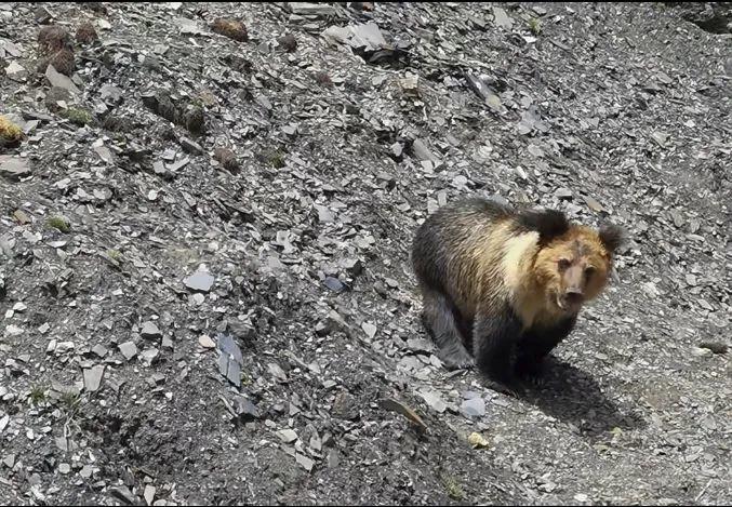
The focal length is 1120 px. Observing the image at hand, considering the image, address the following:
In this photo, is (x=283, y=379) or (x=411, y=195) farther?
(x=411, y=195)

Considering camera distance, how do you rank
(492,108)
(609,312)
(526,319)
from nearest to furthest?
(526,319) → (609,312) → (492,108)

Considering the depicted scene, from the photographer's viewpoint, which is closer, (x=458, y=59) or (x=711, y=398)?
(x=711, y=398)

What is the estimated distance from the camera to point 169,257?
10.9 metres

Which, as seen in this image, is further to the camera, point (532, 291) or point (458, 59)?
point (458, 59)

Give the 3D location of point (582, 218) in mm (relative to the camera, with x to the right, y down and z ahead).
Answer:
(2848, -456, 14711)

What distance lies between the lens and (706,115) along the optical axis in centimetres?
1773

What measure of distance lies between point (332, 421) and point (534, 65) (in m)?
9.44

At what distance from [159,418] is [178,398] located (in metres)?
0.26

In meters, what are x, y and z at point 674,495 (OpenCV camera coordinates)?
(2.64, 2.08, 9.57)

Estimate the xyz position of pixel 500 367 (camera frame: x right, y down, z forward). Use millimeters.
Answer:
(1334, 1129, 11109)

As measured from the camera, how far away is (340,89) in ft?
49.8

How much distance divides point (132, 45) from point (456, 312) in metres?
5.45

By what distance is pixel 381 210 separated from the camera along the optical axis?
13344mm

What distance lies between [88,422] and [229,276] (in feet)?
6.92

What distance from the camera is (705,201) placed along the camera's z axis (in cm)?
1612

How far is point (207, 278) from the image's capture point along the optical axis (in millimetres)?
10547

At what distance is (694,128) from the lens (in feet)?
57.0

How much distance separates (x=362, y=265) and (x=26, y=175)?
3650 mm

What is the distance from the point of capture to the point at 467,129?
15.5 meters

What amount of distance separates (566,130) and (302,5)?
169 inches

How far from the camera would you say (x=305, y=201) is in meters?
12.9

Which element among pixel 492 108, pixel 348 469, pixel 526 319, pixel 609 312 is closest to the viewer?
pixel 348 469
